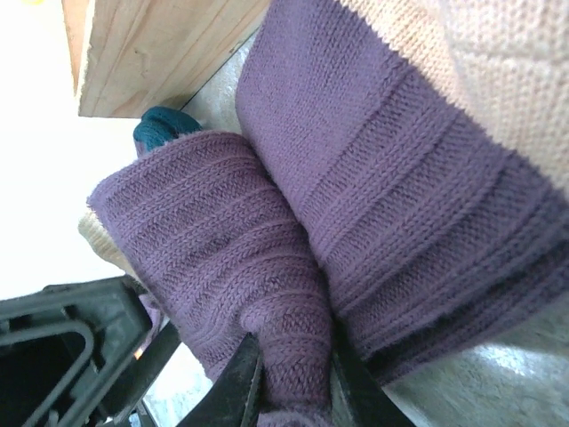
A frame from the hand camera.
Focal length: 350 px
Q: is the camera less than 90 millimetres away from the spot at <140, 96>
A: No
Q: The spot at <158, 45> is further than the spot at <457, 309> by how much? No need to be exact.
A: ~51 millimetres
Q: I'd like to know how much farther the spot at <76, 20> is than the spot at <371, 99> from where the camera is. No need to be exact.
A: ~102 millimetres
